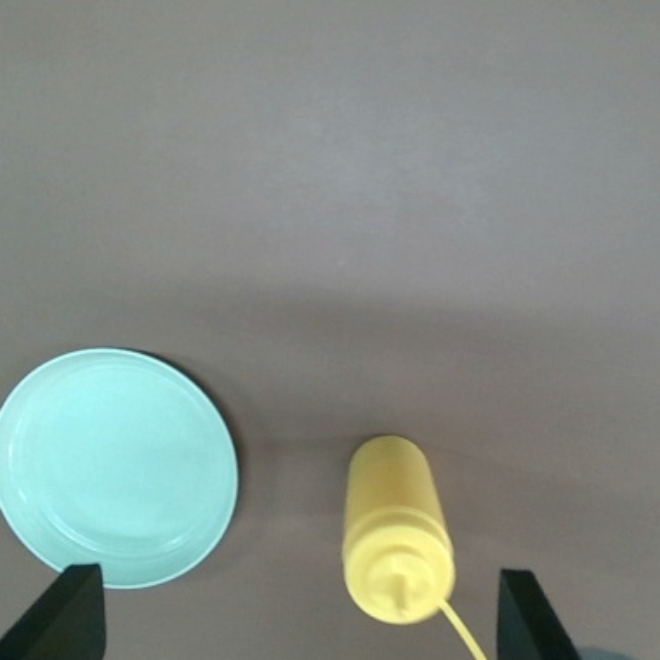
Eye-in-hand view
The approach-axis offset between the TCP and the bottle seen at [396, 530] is 8.1 in.
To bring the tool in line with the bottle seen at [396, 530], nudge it right.
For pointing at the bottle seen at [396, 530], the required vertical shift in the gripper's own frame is down.
